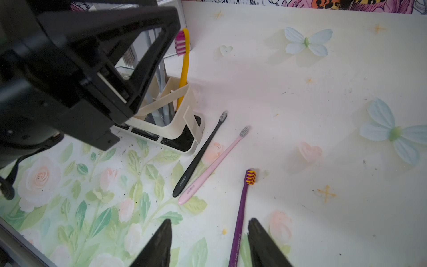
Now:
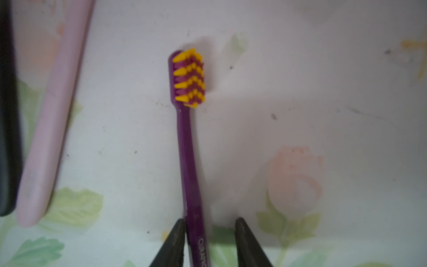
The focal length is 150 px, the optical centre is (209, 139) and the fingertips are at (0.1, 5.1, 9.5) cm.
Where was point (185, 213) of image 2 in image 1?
[237, 221]
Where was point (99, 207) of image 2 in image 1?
[204, 208]
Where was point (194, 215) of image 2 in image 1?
[240, 222]
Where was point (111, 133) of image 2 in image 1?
[220, 184]
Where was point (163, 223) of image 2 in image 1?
[225, 225]
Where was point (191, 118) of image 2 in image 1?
[247, 188]
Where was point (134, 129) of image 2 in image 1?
[228, 185]
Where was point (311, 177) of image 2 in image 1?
[287, 226]
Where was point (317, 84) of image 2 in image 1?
[290, 192]
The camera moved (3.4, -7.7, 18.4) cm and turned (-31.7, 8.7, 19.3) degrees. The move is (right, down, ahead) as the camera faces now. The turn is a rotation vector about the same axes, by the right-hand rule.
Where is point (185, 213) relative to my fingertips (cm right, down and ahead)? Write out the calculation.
Match in image 1: (237, 221)
Lens distortion: small
With the camera's turn undone = (237, 221) rotated by (31.7, -8.7, -19.3) degrees = (221, 123)
Shift in y = 123 − 213 = -90 px
Pixels from centre = 123 − 139 = -16 px
Depth = (focal length × move down − pixels from centre × move ahead) ÷ shift = (150 × (-7.7) − (-16) × 18.4) ÷ (-90) = (-1155 − (-294.4)) ÷ (-90) = -860.6 ÷ (-90) = 9.6 cm
Right of the camera ≈ -1.5 cm
Down from the camera ≈ 4.5 cm
Offset = (right, down, depth) − fingertips = (-1.5, 4.5, 9.6) − (0.1, 5.1, 9.5) = (-1.6, -0.6, 0.1) cm
Would the fingertips close on that exact spot? yes
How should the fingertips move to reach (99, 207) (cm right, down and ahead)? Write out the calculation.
Match in image 1: (204, 208)
Lens distortion: small
With the camera's turn undone = (204, 208) rotated by (31.7, -8.7, -19.3) degrees = (190, 124)
Shift in x = 190 − 99 = 91 px
Pixels from centre = 190 − 209 = -19 px
Depth = (focal length × move right − pixels from centre × move ahead) ÷ shift = (150 × 3.4 − (-19) × 18.4) ÷ 91 = (510 − (-349.6)) ÷ 91 = 859.6 ÷ 91 = 9.4 cm
Right of the camera ≈ -6.9 cm
Down from the camera ≈ 4.0 cm
Offset = (right, down, depth) − fingertips = (-6.9, 4.0, 9.4) − (0.1, 5.1, 9.5) = (-7.0, -1.1, -0.1) cm
Would the fingertips close on that exact spot? no
